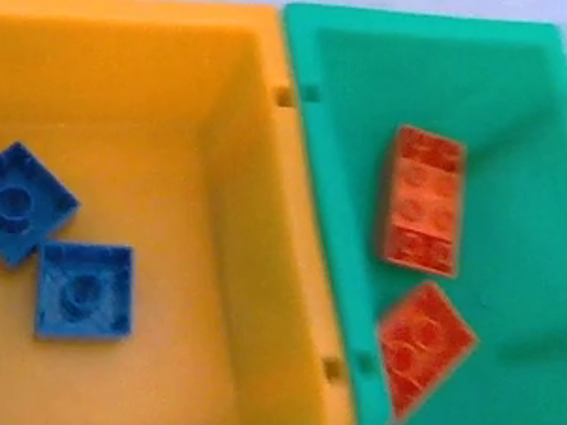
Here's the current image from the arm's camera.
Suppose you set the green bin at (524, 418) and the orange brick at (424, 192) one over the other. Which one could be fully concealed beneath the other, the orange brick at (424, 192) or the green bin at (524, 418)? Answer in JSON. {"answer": "the orange brick"}
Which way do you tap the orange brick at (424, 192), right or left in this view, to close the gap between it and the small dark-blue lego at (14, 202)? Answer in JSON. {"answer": "left"}
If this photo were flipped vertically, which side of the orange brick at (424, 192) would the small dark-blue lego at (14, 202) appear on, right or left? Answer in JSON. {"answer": "left"}
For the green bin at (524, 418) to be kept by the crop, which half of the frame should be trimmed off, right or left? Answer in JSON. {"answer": "left"}
